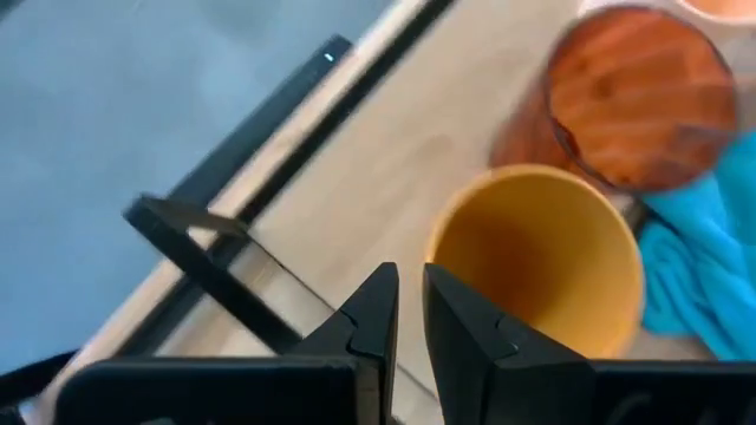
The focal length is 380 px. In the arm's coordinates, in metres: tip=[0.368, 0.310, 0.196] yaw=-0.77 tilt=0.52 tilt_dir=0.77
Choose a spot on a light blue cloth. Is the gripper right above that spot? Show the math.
Light blue cloth: pixel (697, 242)
Where the gripper would land: (392, 281)
Gap right in the image ≈ 0.238 m
Gap up in the image ≈ 0.029 m
Image right, in the arm's axes = (cos(yaw), sin(yaw)) = (cos(-0.77), sin(-0.77)) = (0.718, -0.696)
Image up, in the arm's axes = (-sin(yaw), cos(yaw)) = (0.696, 0.718)
Move = gap right · image right + gap up · image up = 0.238 · (0.718, -0.696) + 0.029 · (0.696, 0.718) = (0.191, -0.145) m
Goal = tip + move = (0.368, 0.310) + (0.191, -0.145) = (0.559, 0.165) m
Length of the move = √(0.191² + (-0.145)²) = 0.240 m
Lined up (within 0.02 m)? 0.240 ≥ 0.02, so no
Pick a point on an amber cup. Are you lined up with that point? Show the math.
Amber cup: pixel (655, 86)
Where the gripper would land: (392, 281)
Gap right in the image ≈ 0.133 m
Gap up in the image ≈ 0.098 m
Image right, in the arm's axes = (cos(yaw), sin(yaw)) = (cos(-0.77), sin(-0.77)) = (0.718, -0.696)
Image up, in the arm's axes = (-sin(yaw), cos(yaw)) = (0.696, 0.718)
Move = gap right · image right + gap up · image up = 0.133 · (0.718, -0.696) + 0.098 · (0.696, 0.718) = (0.164, -0.022) m
Goal = tip + move = (0.368, 0.310) + (0.164, -0.022) = (0.532, 0.288) m
Length of the move = √(0.164² + (-0.022)²) = 0.165 m
Lined up (within 0.02 m)? 0.165 ≥ 0.02, so no
